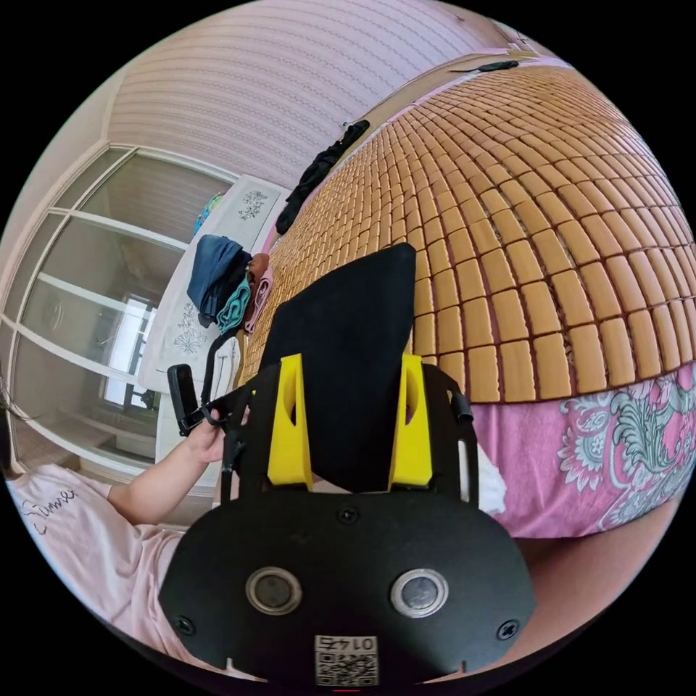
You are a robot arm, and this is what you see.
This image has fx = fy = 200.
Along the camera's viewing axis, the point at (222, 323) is 30.3 inches out.
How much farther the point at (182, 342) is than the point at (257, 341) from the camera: 11.9 inches.
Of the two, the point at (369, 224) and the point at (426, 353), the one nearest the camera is the point at (426, 353).
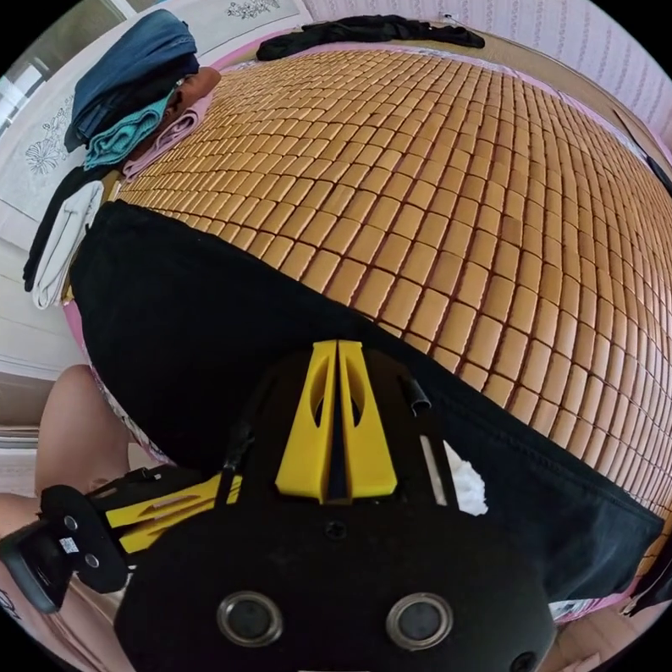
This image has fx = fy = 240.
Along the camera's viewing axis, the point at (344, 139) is 10.2 inches out.
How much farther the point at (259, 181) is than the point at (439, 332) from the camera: 3.2 inches.
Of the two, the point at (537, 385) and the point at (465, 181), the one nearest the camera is the point at (537, 385).
